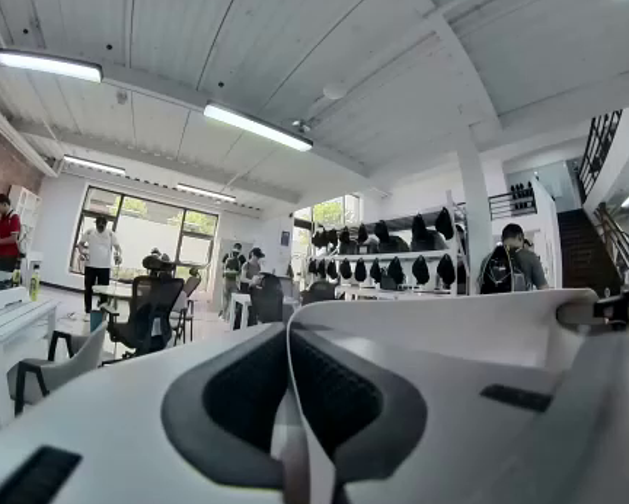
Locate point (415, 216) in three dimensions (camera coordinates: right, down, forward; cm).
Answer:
(101.3, -33.3, 212.3)

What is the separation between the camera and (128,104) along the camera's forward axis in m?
1.664

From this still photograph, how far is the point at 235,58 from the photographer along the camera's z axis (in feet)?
4.424

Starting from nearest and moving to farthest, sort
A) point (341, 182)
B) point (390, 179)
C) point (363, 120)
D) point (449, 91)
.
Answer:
1. point (449, 91)
2. point (363, 120)
3. point (390, 179)
4. point (341, 182)

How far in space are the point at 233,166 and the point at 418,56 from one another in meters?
3.095

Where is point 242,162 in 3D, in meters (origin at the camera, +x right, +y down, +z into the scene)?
(-1.155, -1.447, 3.237)

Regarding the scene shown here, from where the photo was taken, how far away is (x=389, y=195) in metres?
7.749

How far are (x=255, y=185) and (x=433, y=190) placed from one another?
18.031ft

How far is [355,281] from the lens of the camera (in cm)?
297.3

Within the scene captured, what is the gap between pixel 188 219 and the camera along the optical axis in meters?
4.465

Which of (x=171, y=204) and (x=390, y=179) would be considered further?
(x=171, y=204)

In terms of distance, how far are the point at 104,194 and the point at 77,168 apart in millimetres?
896

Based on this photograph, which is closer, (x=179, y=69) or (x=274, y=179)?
(x=179, y=69)

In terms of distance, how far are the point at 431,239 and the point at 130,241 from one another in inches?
210.55

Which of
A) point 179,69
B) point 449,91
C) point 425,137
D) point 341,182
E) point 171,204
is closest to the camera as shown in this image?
point 179,69

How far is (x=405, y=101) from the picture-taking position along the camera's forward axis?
184.7cm

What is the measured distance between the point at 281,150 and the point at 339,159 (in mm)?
840

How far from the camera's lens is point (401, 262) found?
2.410m

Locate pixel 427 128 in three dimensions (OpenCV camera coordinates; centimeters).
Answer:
(138.0, -139.4, 225.5)

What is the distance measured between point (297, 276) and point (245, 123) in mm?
4779

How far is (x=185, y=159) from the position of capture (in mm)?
3084

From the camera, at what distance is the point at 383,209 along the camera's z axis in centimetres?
793.9
